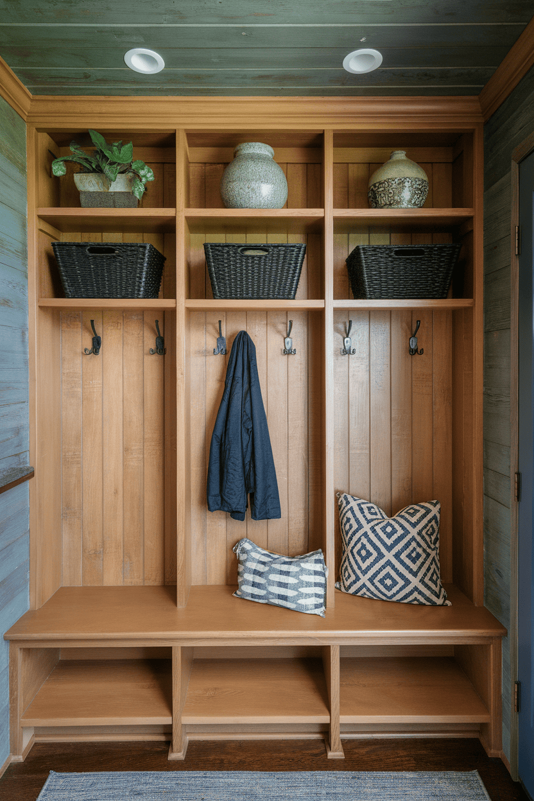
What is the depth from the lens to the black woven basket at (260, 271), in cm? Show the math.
Edge pixels: (207, 266), (302, 267)
True size parallel to the image plane: about 36.9 cm
Size in the image = sqrt((302 - 207)^2 + (267 - 266)^2) = 95 px
Focal length: about 480 px
Depth = focal length * true size / size in the image = 480 * 36.9 / 95 = 186.4 cm
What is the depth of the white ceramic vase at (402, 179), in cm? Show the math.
Edge pixels: (369, 180), (428, 180)
True size parallel to the image plane: about 23.4 cm
Size in the image = 428 - 369 = 59 px
Depth = focal length * true size / size in the image = 480 * 23.4 / 59 = 190.4 cm
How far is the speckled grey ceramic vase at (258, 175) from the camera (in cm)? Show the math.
Edge pixels: (220, 186), (287, 186)
True size parallel to the image plane: about 26.2 cm
Size in the image = 287 - 220 = 67 px
Depth = focal length * true size / size in the image = 480 * 26.2 / 67 = 187.7 cm
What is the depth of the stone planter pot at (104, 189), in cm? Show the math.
Edge pixels: (79, 198), (137, 198)
True size parallel to the image plane: about 22.7 cm
Size in the image = 137 - 79 = 58 px
Depth = focal length * true size / size in the image = 480 * 22.7 / 58 = 187.9 cm
